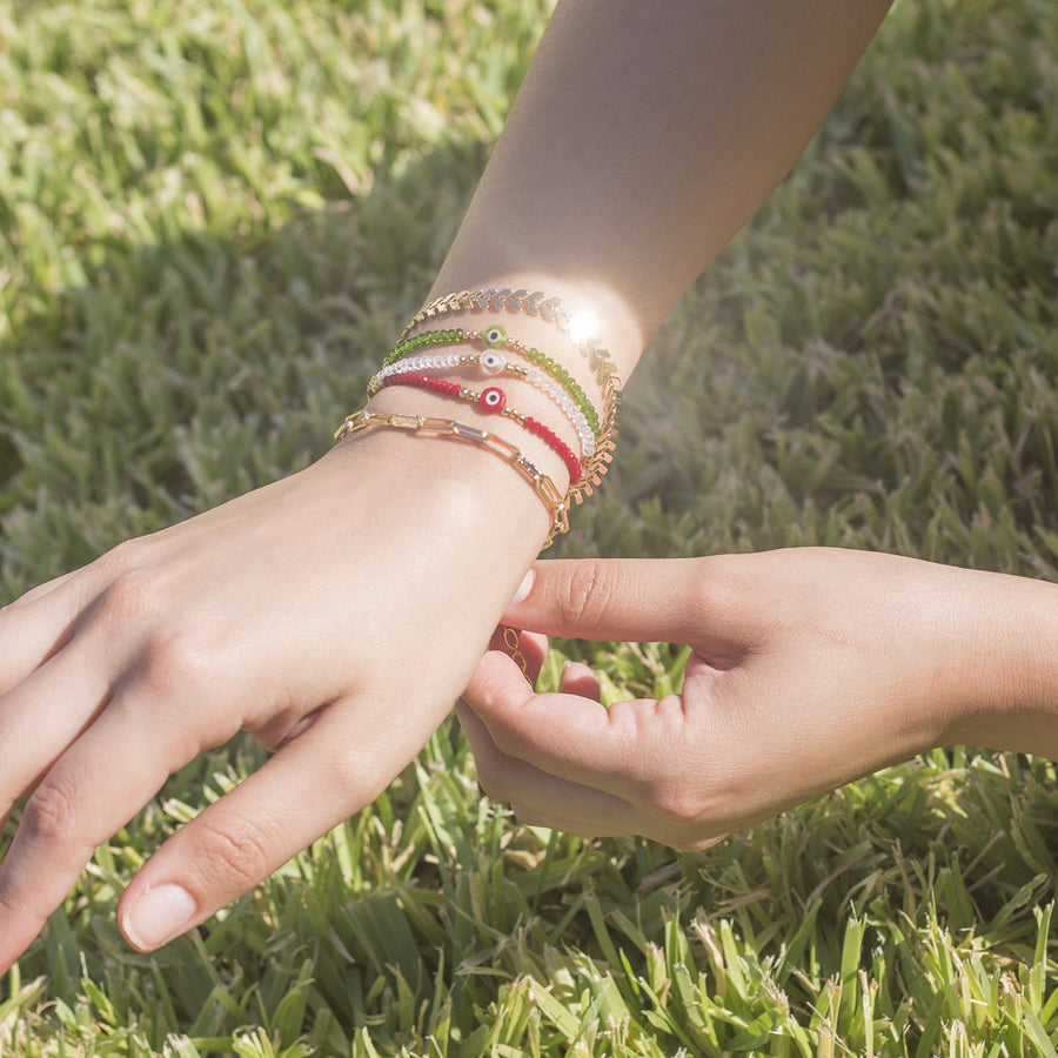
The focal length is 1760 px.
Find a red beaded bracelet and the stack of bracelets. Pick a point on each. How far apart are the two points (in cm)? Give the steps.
Red beaded bracelet: at (495, 407), depth ≈ 43.6 cm
Stack of bracelets: at (494, 396), depth ≈ 43.6 cm
Offset across the image ≈ 0.3 cm
Depth offset = 43.6 - 43.6 = 0.0 cm
Total distance = √(offset across the image² + depth offset²) = √(0.3² + 0.0²) = 0.3 cm
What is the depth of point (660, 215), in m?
0.463
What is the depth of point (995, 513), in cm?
56.4
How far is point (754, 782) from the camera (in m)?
0.411
